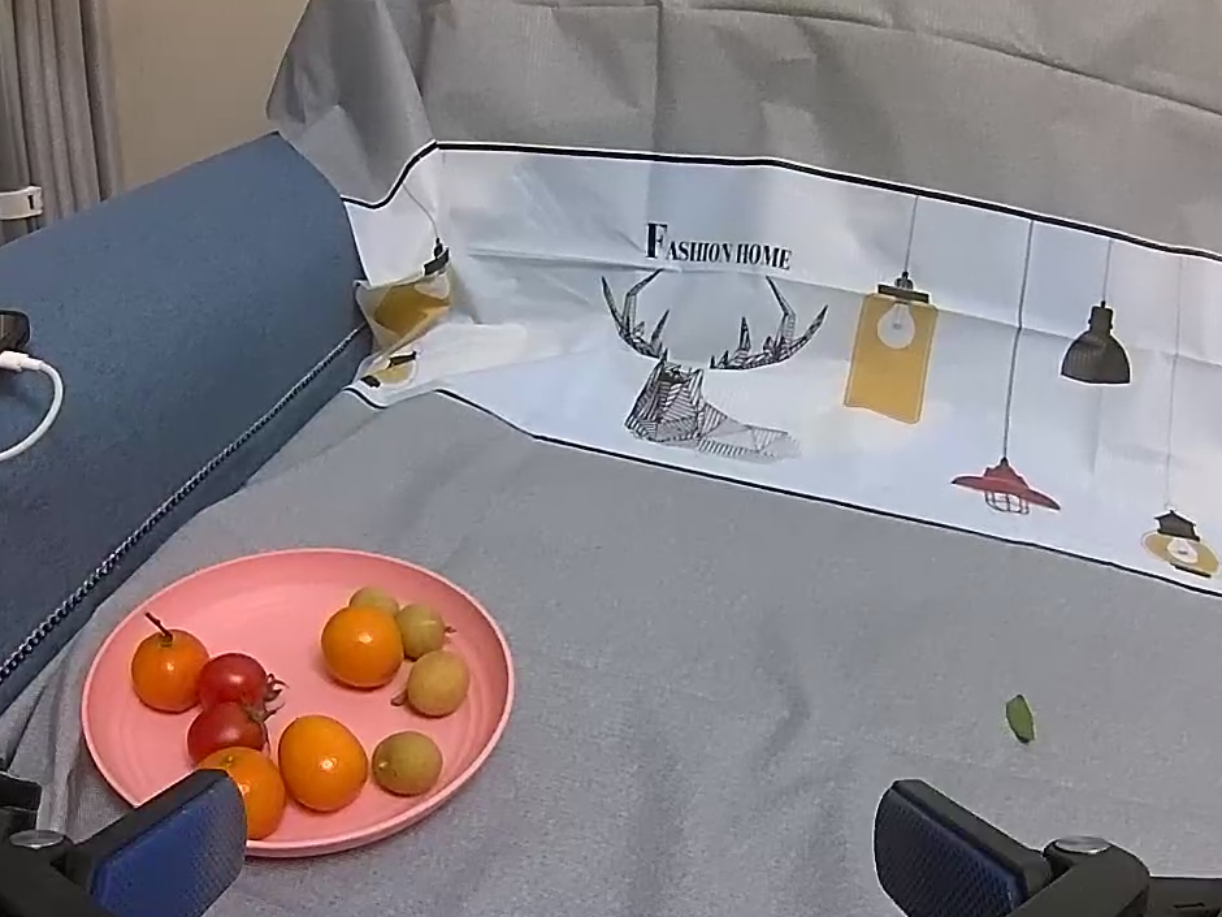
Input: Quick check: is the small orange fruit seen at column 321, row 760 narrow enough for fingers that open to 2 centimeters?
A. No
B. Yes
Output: A.
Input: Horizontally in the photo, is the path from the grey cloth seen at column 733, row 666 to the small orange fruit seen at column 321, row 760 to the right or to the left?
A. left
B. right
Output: A.
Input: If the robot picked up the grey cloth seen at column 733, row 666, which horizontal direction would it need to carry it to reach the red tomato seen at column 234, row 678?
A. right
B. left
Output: B.
